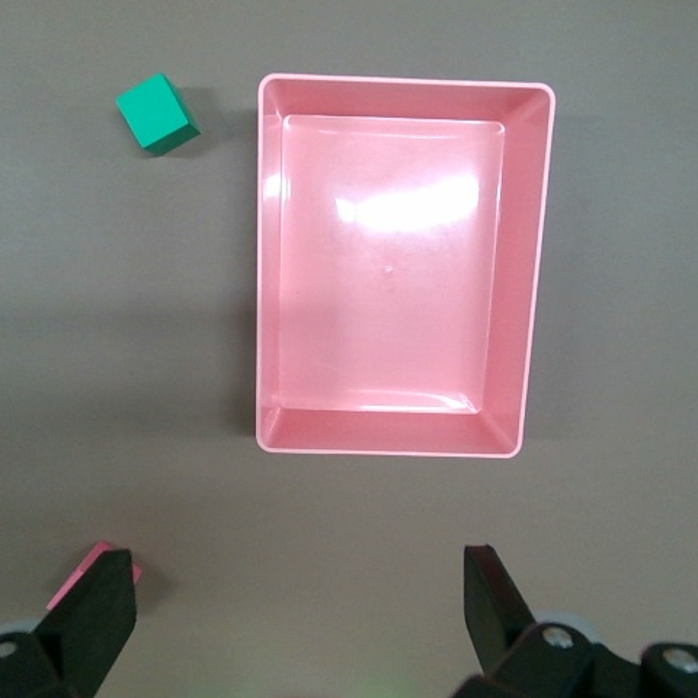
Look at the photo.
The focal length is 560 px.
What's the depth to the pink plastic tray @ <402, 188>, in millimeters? 563 mm
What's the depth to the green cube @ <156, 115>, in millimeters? 501 mm
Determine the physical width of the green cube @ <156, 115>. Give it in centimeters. 5.3 cm
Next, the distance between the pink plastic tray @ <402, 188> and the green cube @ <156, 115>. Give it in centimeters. 24.0 cm
